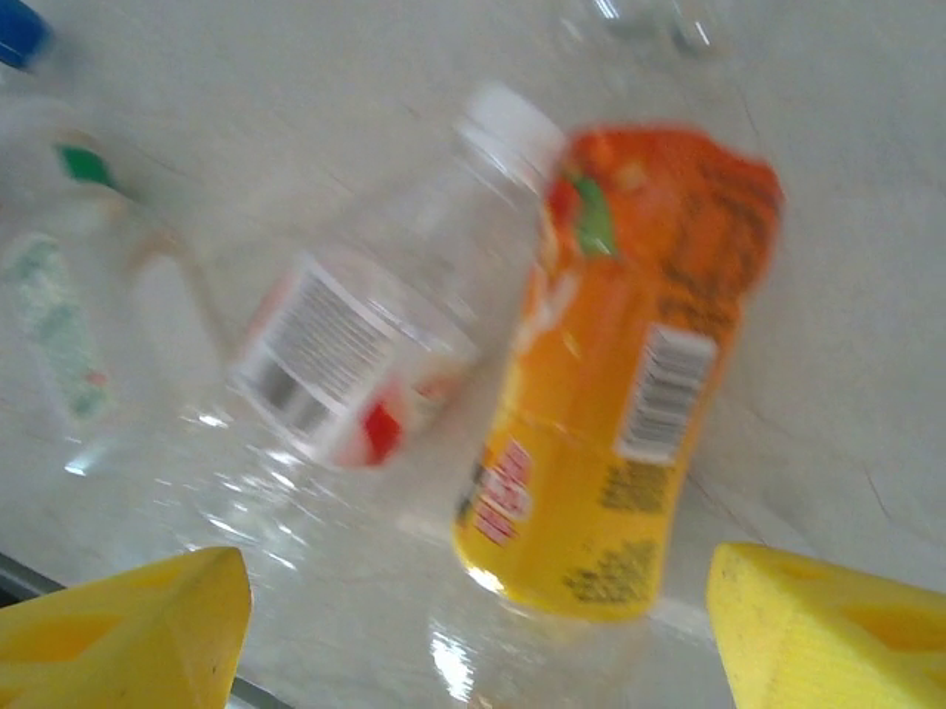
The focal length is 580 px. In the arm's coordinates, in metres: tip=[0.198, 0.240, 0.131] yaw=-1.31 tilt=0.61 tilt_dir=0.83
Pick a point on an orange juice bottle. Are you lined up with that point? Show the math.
Orange juice bottle: pixel (661, 220)
Spot straight below the gripper: (554, 504)
Error right in the image ≈ 0.027 m
Error up in the image ≈ 0.067 m
Image right, in the arm's axes = (cos(yaw), sin(yaw)) = (cos(-1.31), sin(-1.31)) = (0.258, -0.966)
Image up, in the arm's axes = (-sin(yaw), cos(yaw)) = (0.966, 0.258)
Move = error right × image right + error up × image up = 0.027 × (0.258, -0.966) + 0.067 × (0.966, 0.258) = (0.072, -0.009) m
Target = tip + move = (0.198, 0.240) + (0.072, -0.009) = (0.270, 0.231) m
Distance to move = √(0.072² + (-0.009)²) = 0.073 m
Lined up (within 0.02 m)? 0.073 ≥ 0.02, so no
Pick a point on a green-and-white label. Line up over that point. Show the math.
Green-and-white label: pixel (53, 324)
Spot straight below the gripper: (554, 504)
Error right in the image ≈ -0.190 m
Error up in the image ≈ 0.054 m
Image right, in the arm's axes = (cos(yaw), sin(yaw)) = (cos(-1.31), sin(-1.31)) = (0.258, -0.966)
Image up, in the arm's axes = (-sin(yaw), cos(yaw)) = (0.966, 0.258)
Move = error right × image right + error up × image up = -0.190 × (0.258, -0.966) + 0.054 × (0.966, 0.258) = (0.003, 0.197) m
Target = tip + move = (0.198, 0.240) + (0.003, 0.197) = (0.201, 0.437) m
Distance to move = √(0.003² + 0.197²) = 0.197 m
Lined up before moving (within 0.02 m)? 0.197 ≥ 0.02, so no
